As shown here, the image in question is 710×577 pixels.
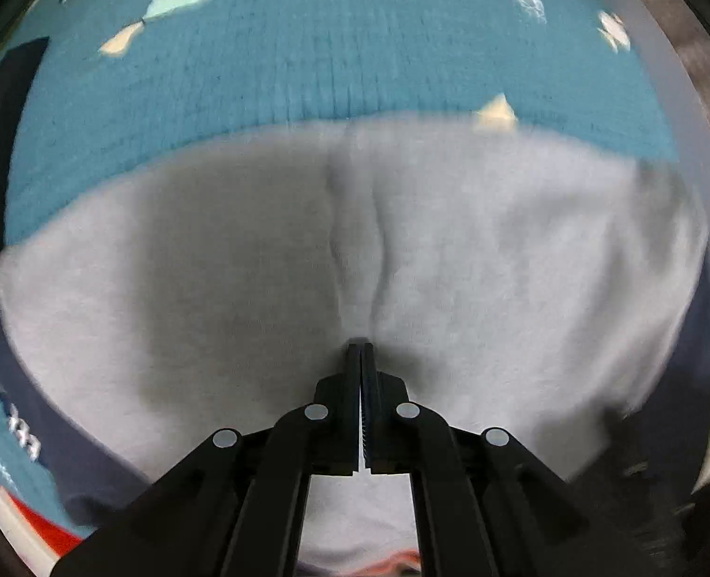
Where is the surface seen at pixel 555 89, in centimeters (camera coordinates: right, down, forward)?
(9.9, -9.8, 9.0)

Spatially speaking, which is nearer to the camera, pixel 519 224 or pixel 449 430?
pixel 449 430

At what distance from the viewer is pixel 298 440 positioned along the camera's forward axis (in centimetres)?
6.3

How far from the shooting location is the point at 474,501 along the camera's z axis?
43 millimetres

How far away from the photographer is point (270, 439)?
6.3 cm

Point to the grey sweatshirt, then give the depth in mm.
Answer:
(450, 263), 94 mm

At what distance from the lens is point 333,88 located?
78 mm

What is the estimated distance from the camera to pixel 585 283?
10.0 cm

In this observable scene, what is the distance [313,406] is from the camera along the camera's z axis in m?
0.077

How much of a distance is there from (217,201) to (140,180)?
0.107 feet

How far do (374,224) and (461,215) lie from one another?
0.031 metres

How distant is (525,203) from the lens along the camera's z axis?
9.3 centimetres

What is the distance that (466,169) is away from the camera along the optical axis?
0.090 metres

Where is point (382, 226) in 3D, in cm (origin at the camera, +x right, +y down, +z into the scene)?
(0.9, -2.0, 9.1)

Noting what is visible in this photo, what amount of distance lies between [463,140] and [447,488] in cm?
10.4

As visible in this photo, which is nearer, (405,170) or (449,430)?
(449,430)

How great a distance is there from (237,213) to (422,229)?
0.197ft

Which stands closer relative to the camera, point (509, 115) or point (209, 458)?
point (209, 458)
